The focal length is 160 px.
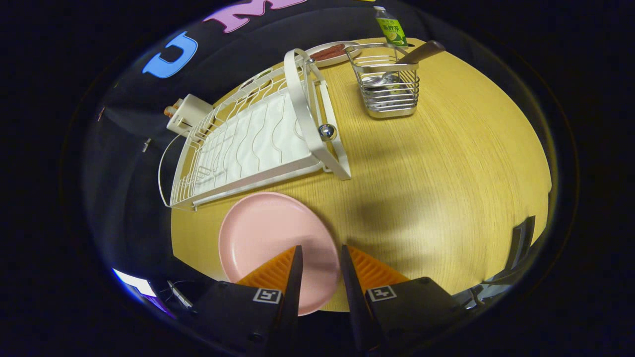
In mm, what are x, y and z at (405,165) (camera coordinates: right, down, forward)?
(92, -24, 161)

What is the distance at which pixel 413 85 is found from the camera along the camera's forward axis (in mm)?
125

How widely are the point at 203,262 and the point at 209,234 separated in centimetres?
9.8

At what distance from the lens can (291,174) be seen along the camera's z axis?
8.20 inches

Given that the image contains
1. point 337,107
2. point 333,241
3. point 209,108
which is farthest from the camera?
point 209,108

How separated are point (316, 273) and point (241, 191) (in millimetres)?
189

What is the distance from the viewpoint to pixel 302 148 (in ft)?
0.734

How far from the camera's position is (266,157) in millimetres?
247

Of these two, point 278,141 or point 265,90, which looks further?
point 265,90

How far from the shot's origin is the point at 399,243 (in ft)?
0.463

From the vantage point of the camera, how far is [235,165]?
0.916 feet

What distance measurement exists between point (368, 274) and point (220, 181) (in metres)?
0.322

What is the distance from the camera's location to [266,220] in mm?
210

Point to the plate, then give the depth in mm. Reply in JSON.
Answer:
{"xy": [268, 238], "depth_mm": 201}

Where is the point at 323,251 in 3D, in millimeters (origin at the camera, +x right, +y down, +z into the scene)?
(2, 83, 164)

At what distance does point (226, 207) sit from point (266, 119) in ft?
0.681

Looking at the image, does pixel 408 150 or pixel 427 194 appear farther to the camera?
pixel 408 150

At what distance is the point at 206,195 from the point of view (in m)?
0.219
